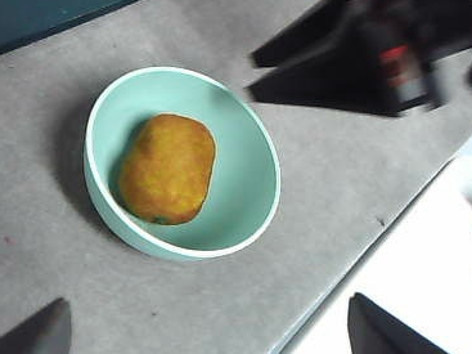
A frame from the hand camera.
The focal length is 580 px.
<question>If both were moved onto an empty tray, which would take up more of its surface, the orange-brown oval fruit @ (169, 161) or the bowl @ (237, 210)?</question>
<answer>the bowl</answer>
<question>If a gripper can open just wide enough to grasp the bowl @ (237, 210), can it open wide enough to grasp the orange-brown oval fruit @ (169, 161)?</question>
<answer>yes</answer>
